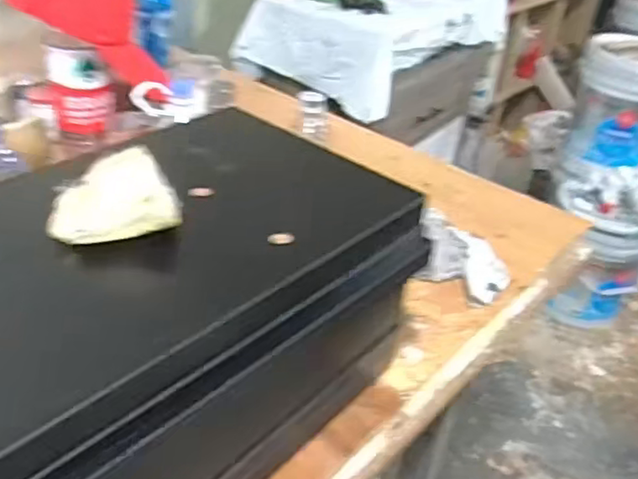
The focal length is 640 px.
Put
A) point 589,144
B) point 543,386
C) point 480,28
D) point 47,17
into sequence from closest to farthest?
point 47,17
point 543,386
point 480,28
point 589,144

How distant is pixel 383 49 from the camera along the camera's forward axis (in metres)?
1.578

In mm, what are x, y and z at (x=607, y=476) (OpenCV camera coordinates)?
(712, 583, 1580)

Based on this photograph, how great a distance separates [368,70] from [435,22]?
0.344 metres

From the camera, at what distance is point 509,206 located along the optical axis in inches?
36.64

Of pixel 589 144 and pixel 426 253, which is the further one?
pixel 589 144

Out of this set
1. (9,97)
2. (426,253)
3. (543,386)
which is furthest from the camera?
(543,386)

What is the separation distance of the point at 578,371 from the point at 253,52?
133.2 cm

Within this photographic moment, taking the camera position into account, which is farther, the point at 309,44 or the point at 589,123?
the point at 589,123

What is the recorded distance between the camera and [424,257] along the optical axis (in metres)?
0.537

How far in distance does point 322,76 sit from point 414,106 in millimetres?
385

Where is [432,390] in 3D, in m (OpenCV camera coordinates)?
(0.113, 0.150, 0.636)

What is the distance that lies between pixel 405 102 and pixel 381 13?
270 millimetres

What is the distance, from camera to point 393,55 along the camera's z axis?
5.377 feet

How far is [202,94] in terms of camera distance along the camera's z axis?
104.8cm

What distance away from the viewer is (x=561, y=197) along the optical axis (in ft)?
6.558

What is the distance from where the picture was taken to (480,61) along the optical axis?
7.717 feet

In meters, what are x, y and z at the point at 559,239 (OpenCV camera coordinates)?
(0.323, -0.001, 0.861)

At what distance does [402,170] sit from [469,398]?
89.9 centimetres

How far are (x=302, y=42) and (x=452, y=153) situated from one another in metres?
0.819

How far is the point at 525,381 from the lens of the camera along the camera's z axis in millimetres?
1823

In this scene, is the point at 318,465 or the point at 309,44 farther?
the point at 309,44

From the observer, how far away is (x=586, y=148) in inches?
89.96
